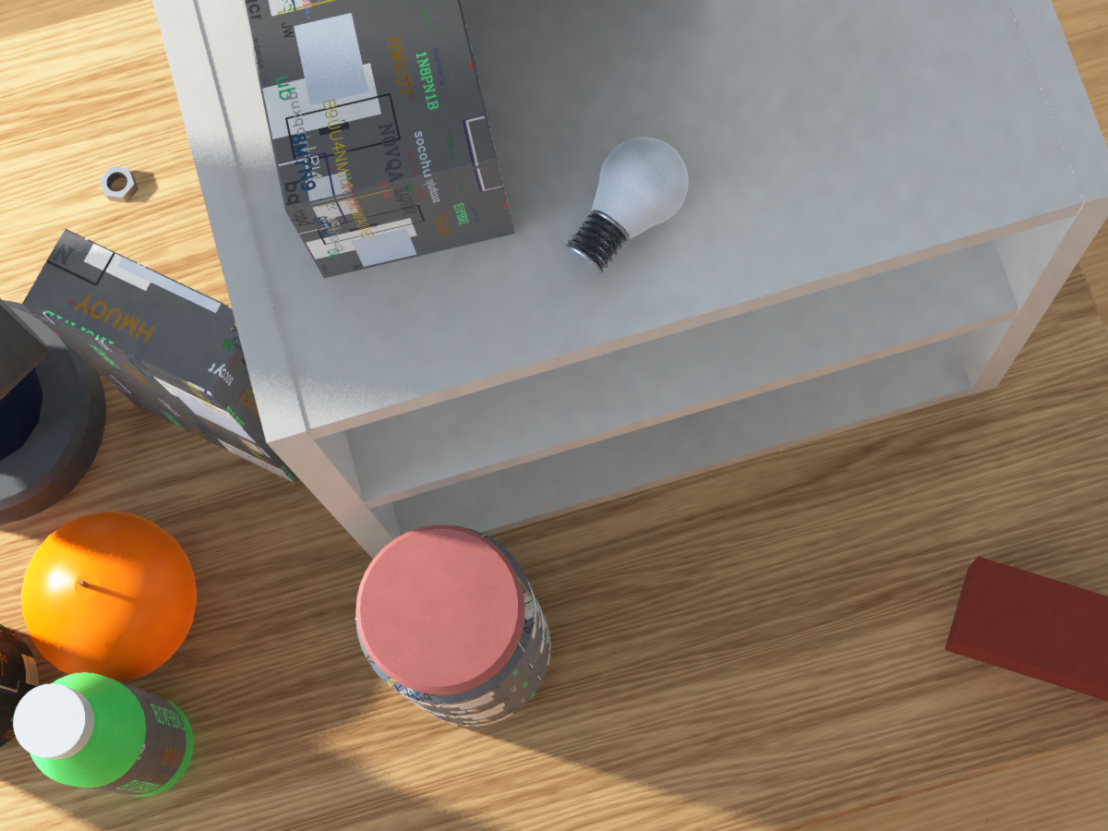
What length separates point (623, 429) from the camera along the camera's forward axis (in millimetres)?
826

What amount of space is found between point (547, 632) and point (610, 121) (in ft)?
0.97

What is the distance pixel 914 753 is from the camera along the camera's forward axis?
925 mm

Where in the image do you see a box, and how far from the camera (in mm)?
[154,343], 805 mm

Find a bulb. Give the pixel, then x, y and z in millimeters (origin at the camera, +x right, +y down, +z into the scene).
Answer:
(629, 199), at (26, -74, 673)

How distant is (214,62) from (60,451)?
292mm

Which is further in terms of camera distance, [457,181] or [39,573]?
[39,573]

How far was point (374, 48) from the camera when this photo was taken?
2.102 ft

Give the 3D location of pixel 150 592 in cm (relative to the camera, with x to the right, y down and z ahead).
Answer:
(-18.6, 8.1, 89.7)

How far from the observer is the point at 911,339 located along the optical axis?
2.691ft

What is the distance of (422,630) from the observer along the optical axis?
805mm

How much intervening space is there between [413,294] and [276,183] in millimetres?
67

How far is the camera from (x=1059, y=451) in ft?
3.13

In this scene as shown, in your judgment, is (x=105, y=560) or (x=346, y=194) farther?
(x=105, y=560)

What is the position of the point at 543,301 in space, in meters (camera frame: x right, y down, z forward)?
(-0.004, -0.041, 0.695)

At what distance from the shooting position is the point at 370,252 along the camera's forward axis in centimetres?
68.6

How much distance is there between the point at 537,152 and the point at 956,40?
157 millimetres

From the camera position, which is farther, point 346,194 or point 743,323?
point 743,323

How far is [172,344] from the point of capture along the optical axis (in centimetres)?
80.4
